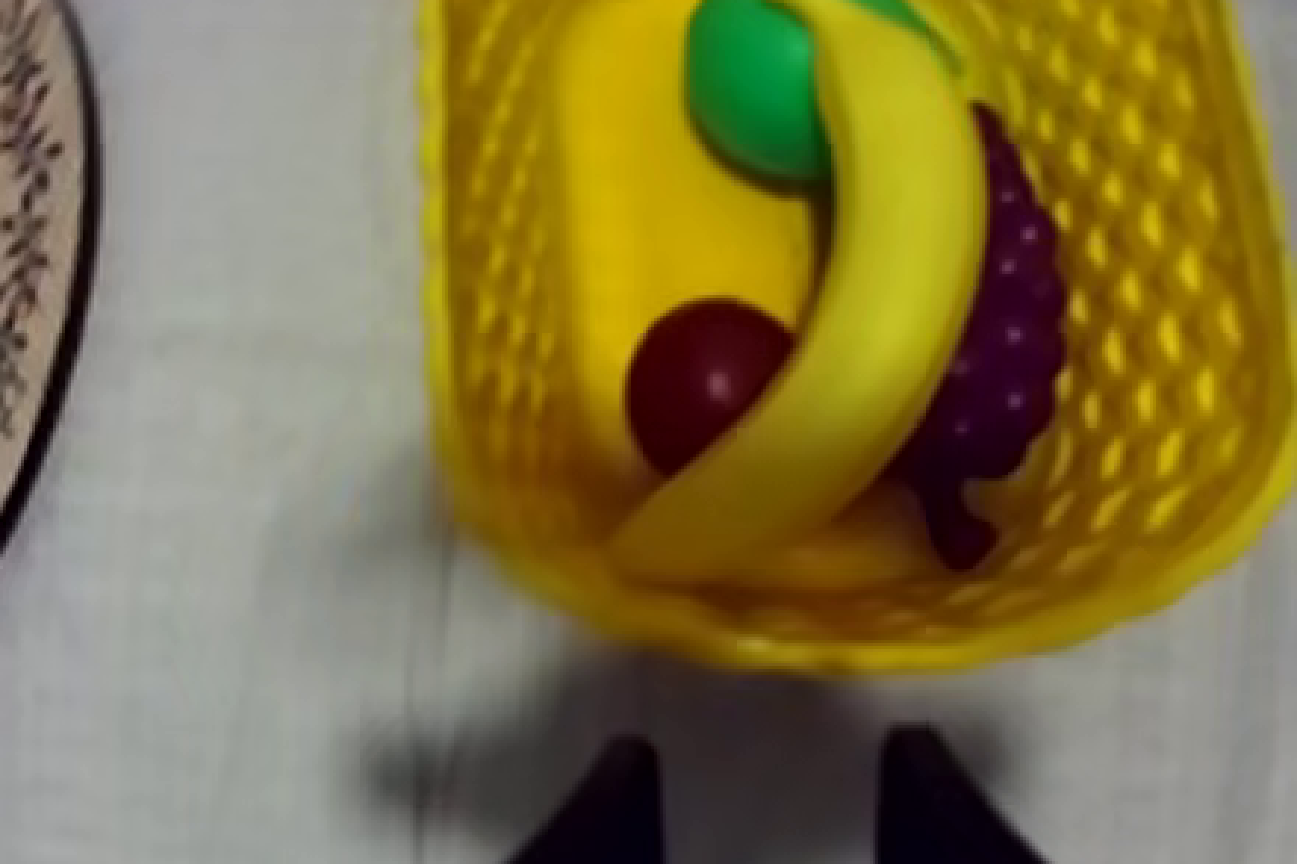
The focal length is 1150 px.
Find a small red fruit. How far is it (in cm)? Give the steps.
Pixel: (703, 378)
Edge pixels: (632, 435), (757, 310)
Size in the image = √((757 - 632)² + (435 - 310)²) = 177 px
Actual size ≈ 4.3 cm
Distance from the camera = focal length × actual size / size in the image = 1150 × 4.3 / 177 = 27.9 cm
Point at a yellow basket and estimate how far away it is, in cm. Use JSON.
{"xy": [532, 517], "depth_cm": 22.2}
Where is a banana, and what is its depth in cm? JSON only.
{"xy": [841, 311], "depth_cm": 23.1}
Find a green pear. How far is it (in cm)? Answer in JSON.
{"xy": [753, 75], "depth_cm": 26.9}
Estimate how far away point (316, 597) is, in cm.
29.0
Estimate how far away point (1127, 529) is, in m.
0.264
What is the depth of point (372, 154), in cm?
30.2
